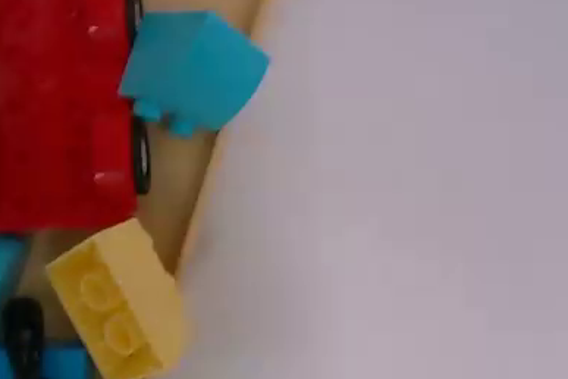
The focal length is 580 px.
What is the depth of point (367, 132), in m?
0.225
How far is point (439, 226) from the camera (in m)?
0.229
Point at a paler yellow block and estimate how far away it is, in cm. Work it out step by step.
Location: (121, 306)
Edge pixels: (87, 238), (162, 371)
Size in pixels = √((162 − 87)² + (371 − 238)²) = 153 px
True size ≈ 4.7 cm
Distance = focal length × true size ÷ size in pixels = 580 × 4.7 ÷ 153 = 17.8 cm
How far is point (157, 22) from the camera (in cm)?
18.3
